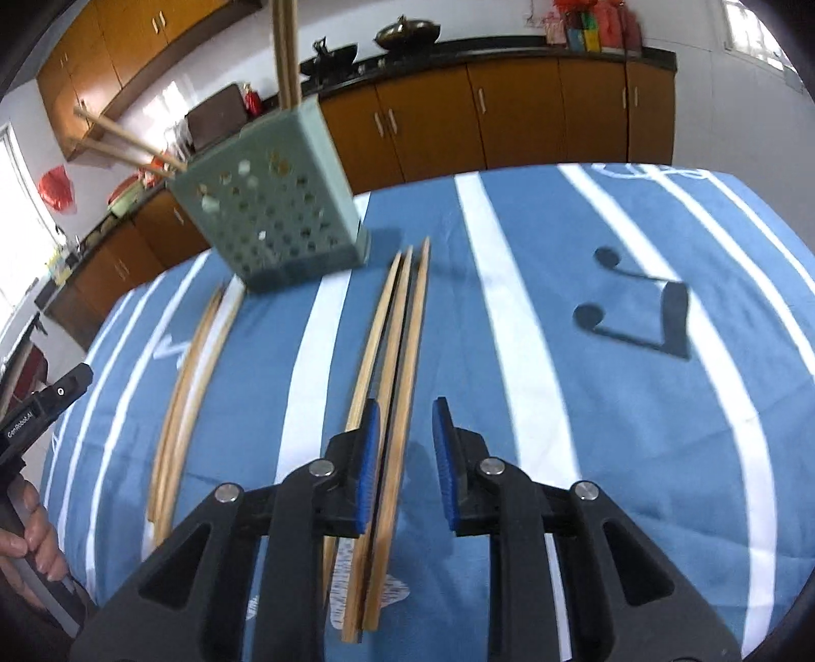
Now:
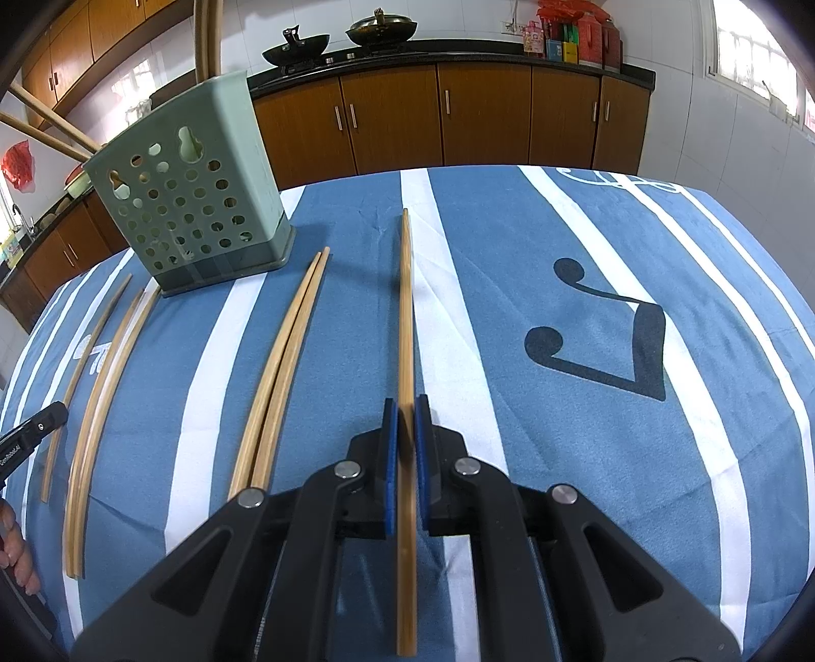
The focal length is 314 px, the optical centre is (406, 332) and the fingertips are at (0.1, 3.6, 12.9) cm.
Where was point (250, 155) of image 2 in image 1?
[332, 170]
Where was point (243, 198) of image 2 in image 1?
[329, 207]
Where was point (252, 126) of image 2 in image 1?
[329, 144]
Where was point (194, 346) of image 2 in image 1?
[291, 335]
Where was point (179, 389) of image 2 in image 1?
[282, 371]
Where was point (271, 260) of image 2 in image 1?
[354, 259]
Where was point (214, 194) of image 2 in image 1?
[302, 205]
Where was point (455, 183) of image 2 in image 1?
[506, 185]
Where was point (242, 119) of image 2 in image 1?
[322, 139]
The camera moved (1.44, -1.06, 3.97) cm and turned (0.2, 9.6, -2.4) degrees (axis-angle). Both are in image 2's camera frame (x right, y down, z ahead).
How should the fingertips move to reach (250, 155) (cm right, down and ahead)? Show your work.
Same point in image 1: (332, 170)
Lens distortion: too large to triangulate
Estimated depth: about 15.7 cm
Right of the camera: about -9.8 cm
Down from the camera: about -11.2 cm
From the fingertips = (right, down, depth) - fingertips = (-9.8, -11.2, 15.7) - (0.1, 3.6, 12.9) = (-9.9, -14.8, 2.8) cm
Would closing now pinch that exact spot? no
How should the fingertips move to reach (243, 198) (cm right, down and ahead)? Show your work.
Same point in image 1: (329, 207)
Lens distortion: too large to triangulate
Estimated depth: about 16.6 cm
Right of the camera: about -10.3 cm
Down from the camera: about -8.5 cm
From the fingertips = (right, down, depth) - fingertips = (-10.3, -8.5, 16.6) - (0.1, 3.6, 12.9) = (-10.4, -12.1, 3.7) cm
Would closing now pinch that exact spot? no
